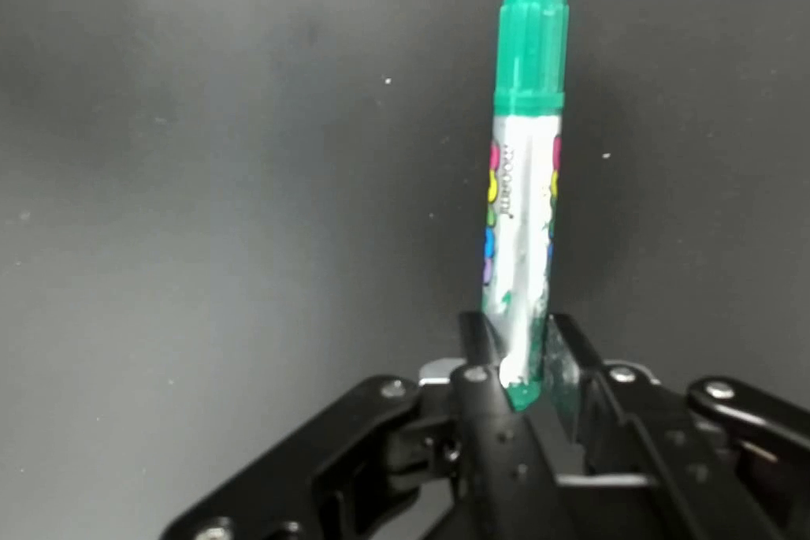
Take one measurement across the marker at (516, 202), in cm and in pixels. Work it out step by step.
Real span ≈ 1.8 cm
Edges: (486, 200), (556, 205)
Span in the image = √((556 − 486)² + (205 − 200)²) = 70 px
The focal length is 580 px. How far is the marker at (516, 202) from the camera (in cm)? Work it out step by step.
Distance from the camera = focal length × real span ÷ span in the image = 580 × 1.8 ÷ 70 = 14.9 cm
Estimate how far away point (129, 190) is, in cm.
17.4
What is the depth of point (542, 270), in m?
0.158
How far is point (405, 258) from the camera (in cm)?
18.5
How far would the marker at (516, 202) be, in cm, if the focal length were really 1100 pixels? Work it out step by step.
Distance from the camera = focal length × real span ÷ span in the image = 1100 × 1.8 ÷ 70 = 28.3 cm
